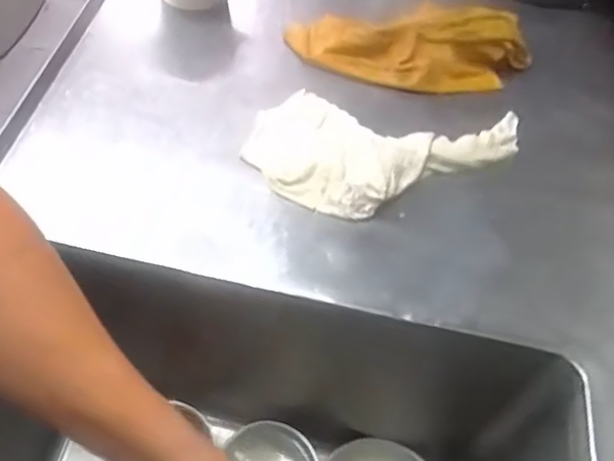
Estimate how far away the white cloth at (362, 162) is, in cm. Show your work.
Opposite edges: (253, 126), (517, 152)
Physical size ≈ 26.8 cm
Size in the image = sqrt((517 - 253)^2 + (152 - 126)^2) = 265 px
Focal length ≈ 610 px
Distance from the camera = focal length * physical size / size in the image = 610 * 26.8 / 265 = 61.7 cm
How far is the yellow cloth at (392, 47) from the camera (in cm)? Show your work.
Opposite edges: (286, 44), (527, 44)
Physical size ≈ 27.5 cm
Size in the image = 527 - 286 = 241 px
Distance from the camera = focal length * physical size / size in the image = 610 * 27.5 / 241 = 69.6 cm
